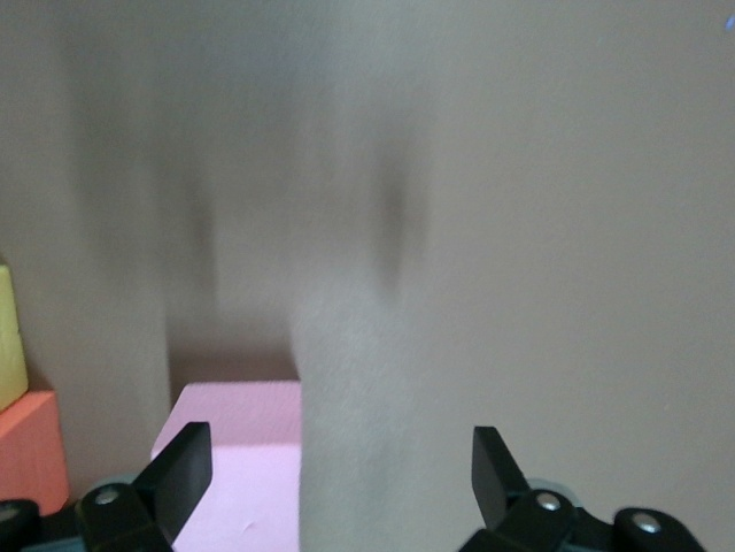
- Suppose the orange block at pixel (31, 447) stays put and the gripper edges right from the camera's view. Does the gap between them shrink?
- No
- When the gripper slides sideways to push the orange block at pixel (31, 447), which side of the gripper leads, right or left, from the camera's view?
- Left
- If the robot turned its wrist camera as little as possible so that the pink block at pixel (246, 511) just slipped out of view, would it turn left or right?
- Right
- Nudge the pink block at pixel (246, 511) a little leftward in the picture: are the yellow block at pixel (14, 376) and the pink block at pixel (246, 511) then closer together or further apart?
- Closer together
